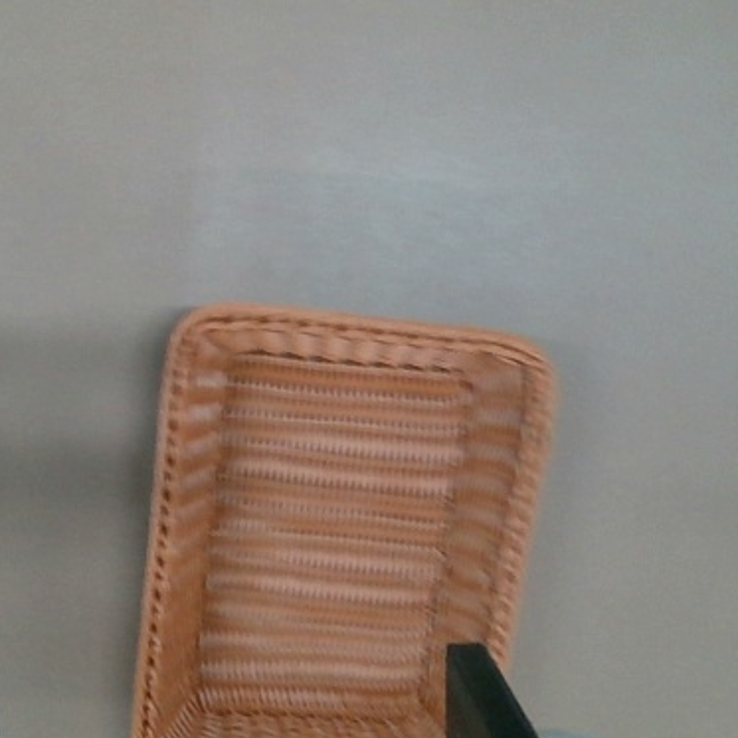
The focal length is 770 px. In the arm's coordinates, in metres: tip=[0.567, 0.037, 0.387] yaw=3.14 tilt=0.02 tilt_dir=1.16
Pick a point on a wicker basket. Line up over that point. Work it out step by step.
Wicker basket: at (353, 461)
Spot straight below the gripper: (254, 397)
Error right in the image: about 0.069 m
Error up in the image: about -0.048 m
Image right, in the arm's axes = (cos(yaw), sin(yaw)) = (cos(3.14), sin(3.14)) = (-1.000, 0.002)
Image up, in the arm's axes = (-sin(yaw), cos(yaw)) = (-0.002, -1.000)
Move = error right * image right + error up * image up = 0.069 * (-1.000, 0.002) + (-0.048) * (-0.002, -1.000) = (-0.069, 0.048) m
New position = tip + move = (0.567, 0.037) + (-0.069, 0.048) = (0.498, 0.085) m
Length of the move = sqrt((-0.069)^2 + 0.048^2) = 0.084 m
Lined up to begin with (within 0.02 m)? 0.084 >= 0.02, so no
